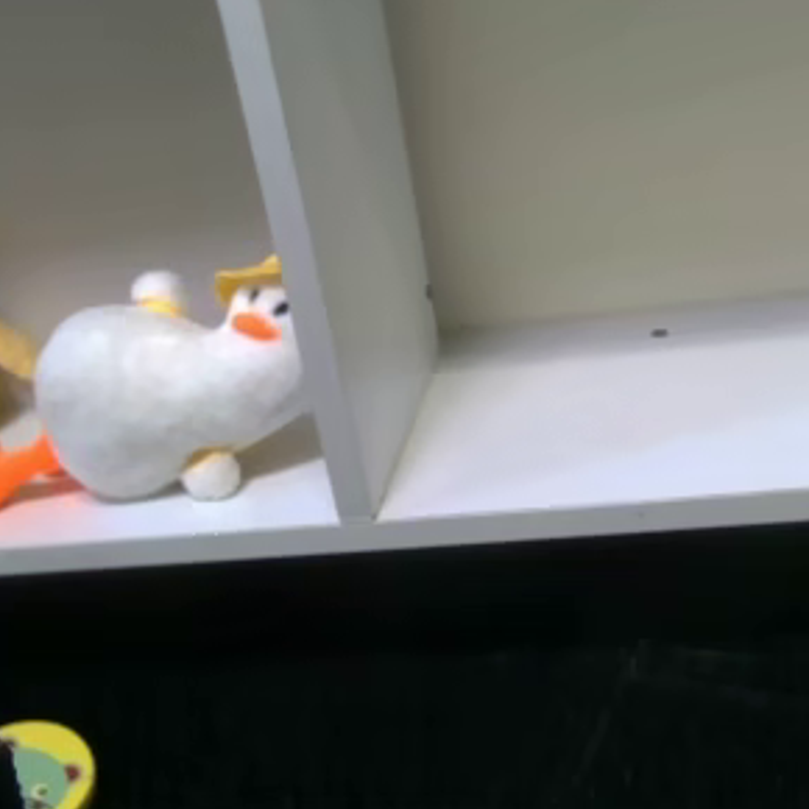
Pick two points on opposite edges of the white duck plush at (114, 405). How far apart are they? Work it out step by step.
Actual span ~ 7.4 cm
Edge pixels: (101, 308), (127, 496)
Span in pixels = sqrt((127 - 101)**2 + (496 - 308)**2) = 190 px
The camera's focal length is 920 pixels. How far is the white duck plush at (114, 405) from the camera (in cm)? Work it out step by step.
Distance = focal length * actual span / span in pixels = 920 * 7.4 / 190 = 35.8 cm
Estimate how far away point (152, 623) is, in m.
0.450
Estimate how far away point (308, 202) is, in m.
0.277
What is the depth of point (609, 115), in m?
0.445
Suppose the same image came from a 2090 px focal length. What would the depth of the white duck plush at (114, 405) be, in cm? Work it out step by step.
Distance = focal length * actual span / span in pixels = 2090 * 7.4 / 190 = 81.4 cm
